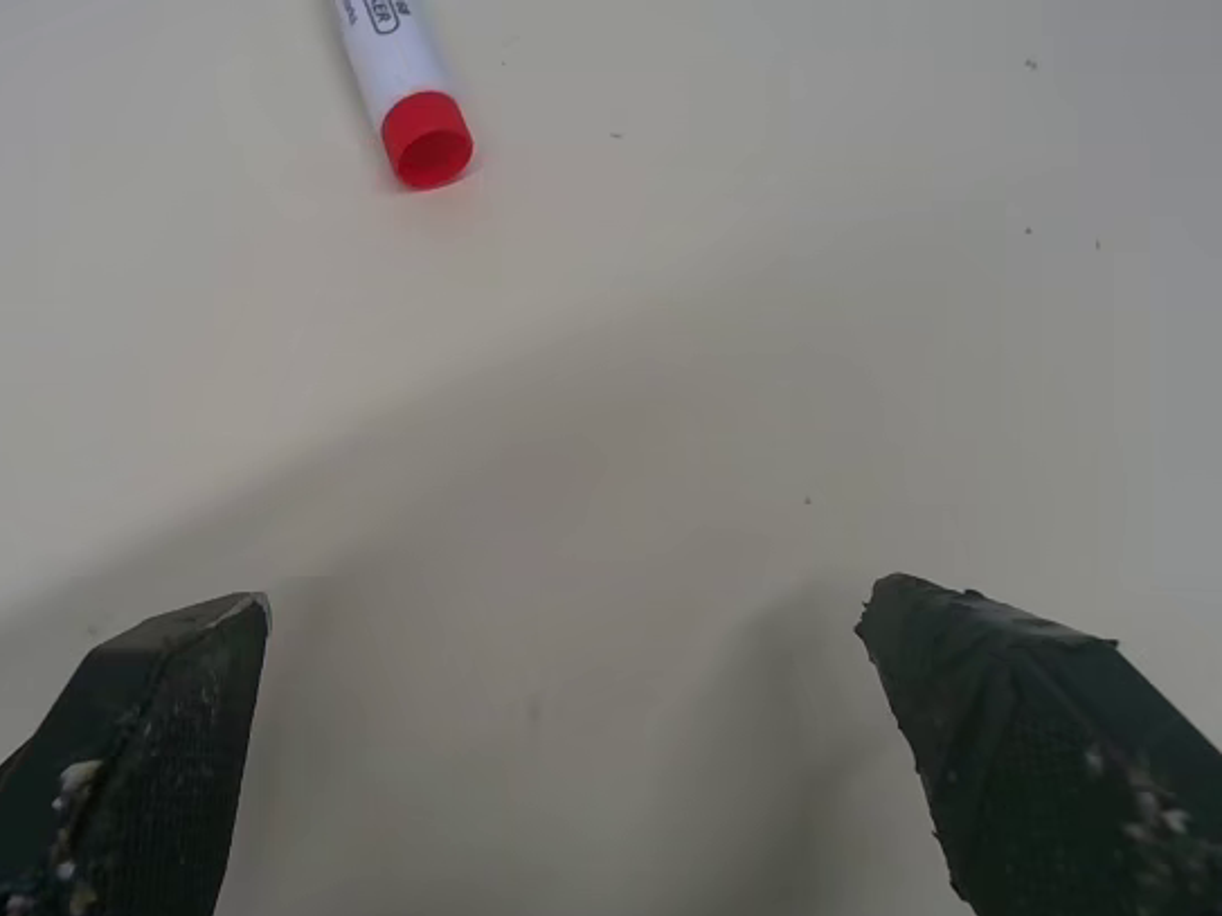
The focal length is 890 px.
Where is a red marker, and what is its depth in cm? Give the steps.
Pixel: (415, 111)
Edge pixels: (365, 103), (442, 72)
Size in the image = sqrt((442 - 365)^2 + (103 - 72)^2) = 83 px
Physical size: about 1.3 cm
Distance from the camera = focal length * physical size / size in the image = 890 * 1.3 / 83 = 13.9 cm
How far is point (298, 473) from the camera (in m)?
0.124
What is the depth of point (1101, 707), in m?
0.068
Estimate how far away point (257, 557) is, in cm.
11.9
